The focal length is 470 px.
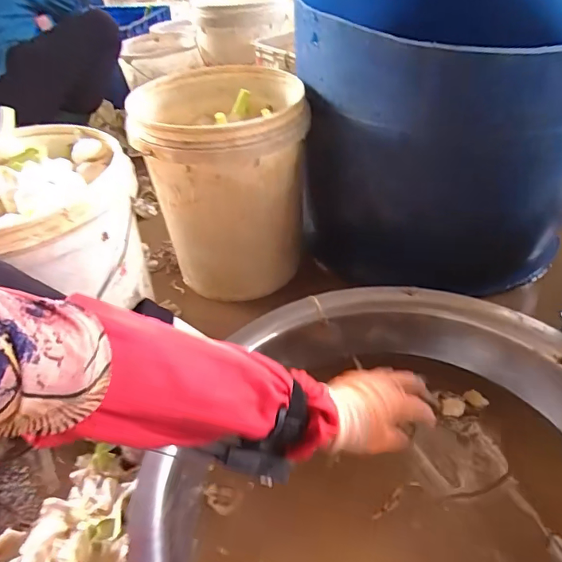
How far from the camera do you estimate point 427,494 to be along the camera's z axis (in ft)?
1.82

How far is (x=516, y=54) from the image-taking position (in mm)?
623

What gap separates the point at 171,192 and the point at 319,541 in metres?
0.59

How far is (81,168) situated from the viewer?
0.70 m

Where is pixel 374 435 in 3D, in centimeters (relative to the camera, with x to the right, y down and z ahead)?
(9.6, 15.8, 47.6)

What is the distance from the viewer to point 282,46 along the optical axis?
1362 mm

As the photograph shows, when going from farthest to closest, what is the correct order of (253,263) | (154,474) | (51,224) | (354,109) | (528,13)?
(528,13) > (253,263) > (354,109) > (51,224) > (154,474)

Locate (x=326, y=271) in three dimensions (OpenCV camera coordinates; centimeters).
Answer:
(9.9, -2.0, 101.0)

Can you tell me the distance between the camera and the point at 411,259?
93.4 centimetres

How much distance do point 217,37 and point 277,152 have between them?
0.88 m

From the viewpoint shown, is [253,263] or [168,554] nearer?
[168,554]

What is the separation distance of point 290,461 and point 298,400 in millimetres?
64

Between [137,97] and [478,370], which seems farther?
[137,97]

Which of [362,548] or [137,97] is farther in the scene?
[137,97]

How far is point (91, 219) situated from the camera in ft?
1.92

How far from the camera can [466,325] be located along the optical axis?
660mm

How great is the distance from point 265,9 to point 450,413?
4.228 ft

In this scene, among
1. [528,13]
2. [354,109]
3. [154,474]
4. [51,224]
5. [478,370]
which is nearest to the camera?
[154,474]

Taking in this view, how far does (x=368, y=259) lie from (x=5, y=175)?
0.66 metres

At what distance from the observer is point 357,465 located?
0.58m

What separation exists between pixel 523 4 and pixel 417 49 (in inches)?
24.94

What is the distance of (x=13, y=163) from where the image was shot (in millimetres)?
694

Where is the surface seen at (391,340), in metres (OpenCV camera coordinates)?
(0.172, 0.093, 0.727)
